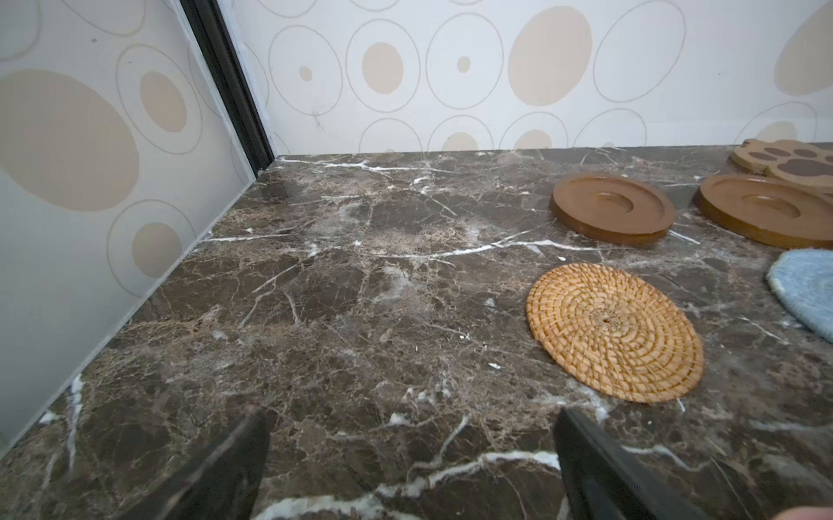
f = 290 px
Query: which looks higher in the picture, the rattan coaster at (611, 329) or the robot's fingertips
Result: the rattan coaster at (611, 329)
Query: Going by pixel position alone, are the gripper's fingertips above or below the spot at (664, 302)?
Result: below
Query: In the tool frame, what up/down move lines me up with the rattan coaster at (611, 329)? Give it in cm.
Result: down 4.2 cm
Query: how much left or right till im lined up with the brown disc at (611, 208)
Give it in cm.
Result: right 20.4 cm
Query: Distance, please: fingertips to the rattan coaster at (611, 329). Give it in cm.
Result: about 17.3 cm
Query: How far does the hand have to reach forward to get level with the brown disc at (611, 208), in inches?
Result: about 8.7 in
